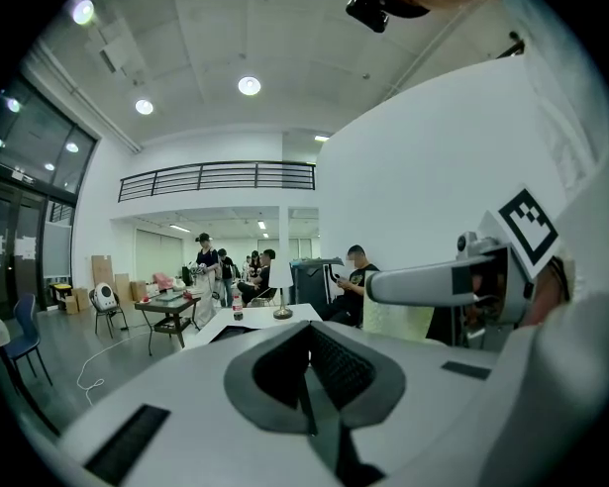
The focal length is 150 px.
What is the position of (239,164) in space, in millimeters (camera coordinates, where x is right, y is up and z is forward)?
(-1665, 2019, 3388)

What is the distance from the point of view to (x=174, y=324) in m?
1.135

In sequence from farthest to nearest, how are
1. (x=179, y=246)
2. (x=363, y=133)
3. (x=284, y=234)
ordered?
(x=179, y=246) → (x=284, y=234) → (x=363, y=133)

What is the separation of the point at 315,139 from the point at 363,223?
4297 mm

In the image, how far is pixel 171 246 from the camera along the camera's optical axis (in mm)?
5471

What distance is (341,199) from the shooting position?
92.42 inches

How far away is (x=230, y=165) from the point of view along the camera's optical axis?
3344 millimetres

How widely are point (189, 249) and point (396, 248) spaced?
322.65 inches

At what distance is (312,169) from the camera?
3690 millimetres

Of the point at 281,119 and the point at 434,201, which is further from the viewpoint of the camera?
the point at 281,119

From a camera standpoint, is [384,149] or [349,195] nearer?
[384,149]

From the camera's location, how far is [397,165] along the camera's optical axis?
3.904 feet

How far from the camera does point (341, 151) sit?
2.208 m

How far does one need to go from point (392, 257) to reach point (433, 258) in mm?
436

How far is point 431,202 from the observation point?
917 millimetres

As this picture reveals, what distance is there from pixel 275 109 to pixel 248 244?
5.836 m

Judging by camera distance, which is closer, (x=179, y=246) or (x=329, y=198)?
(x=329, y=198)

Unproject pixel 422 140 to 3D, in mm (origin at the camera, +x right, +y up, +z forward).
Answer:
(954, 848, 879)

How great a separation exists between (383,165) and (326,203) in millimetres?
1660

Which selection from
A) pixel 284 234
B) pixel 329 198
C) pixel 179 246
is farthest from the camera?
pixel 179 246

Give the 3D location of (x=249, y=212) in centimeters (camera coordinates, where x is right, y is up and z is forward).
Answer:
(-141.5, 80.1, 364.3)

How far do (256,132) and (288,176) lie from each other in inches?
72.23

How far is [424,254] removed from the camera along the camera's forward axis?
100.0cm
